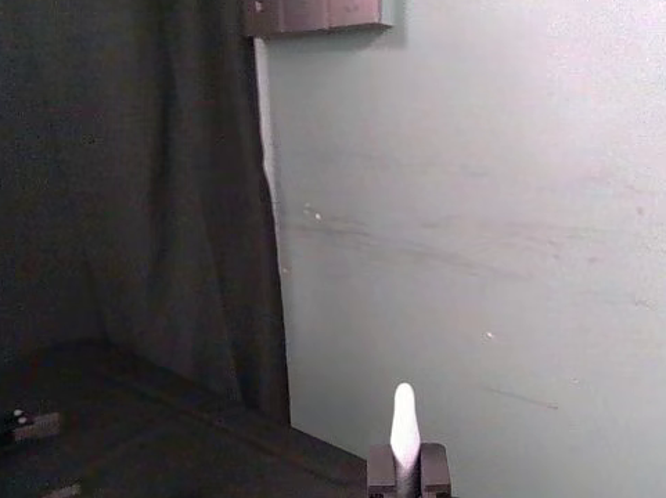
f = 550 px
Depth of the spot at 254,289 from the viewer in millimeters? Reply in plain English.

Looks like 1023 millimeters.

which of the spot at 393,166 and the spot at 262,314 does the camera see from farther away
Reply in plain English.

That's the spot at 262,314.

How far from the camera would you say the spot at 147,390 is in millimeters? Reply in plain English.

It's roughly 761 millimeters from the lens.

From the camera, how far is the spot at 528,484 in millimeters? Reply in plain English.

Estimated at 830 millimeters.

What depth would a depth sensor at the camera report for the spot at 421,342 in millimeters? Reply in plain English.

890 millimeters, roughly.

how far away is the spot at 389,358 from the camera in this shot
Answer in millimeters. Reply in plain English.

939 millimeters or so.

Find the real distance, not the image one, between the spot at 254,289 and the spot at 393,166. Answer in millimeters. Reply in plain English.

About 362 millimeters apart.

